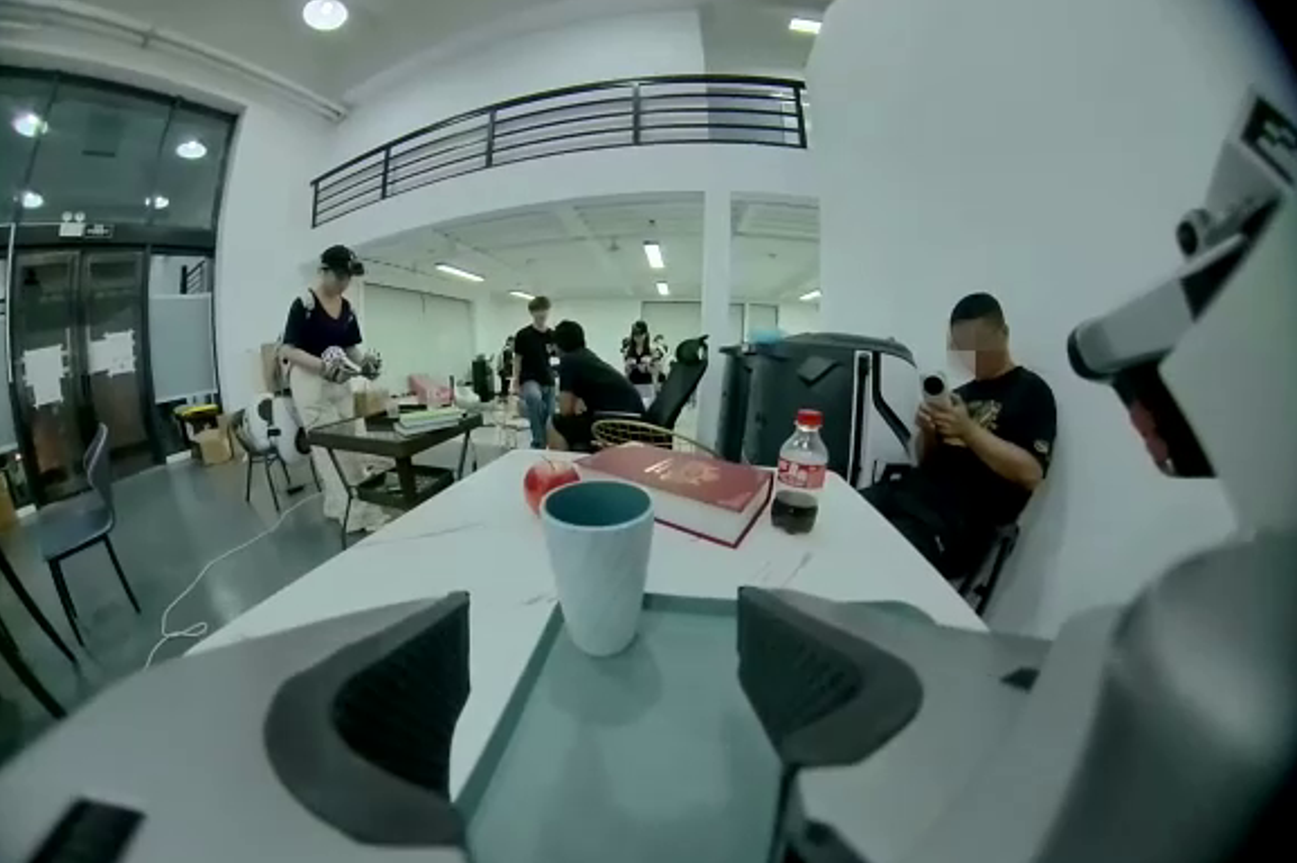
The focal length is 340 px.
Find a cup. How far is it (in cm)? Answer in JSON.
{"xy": [601, 560], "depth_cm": 20.3}
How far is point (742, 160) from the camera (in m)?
2.28
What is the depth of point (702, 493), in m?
0.42
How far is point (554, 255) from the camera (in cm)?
466.5
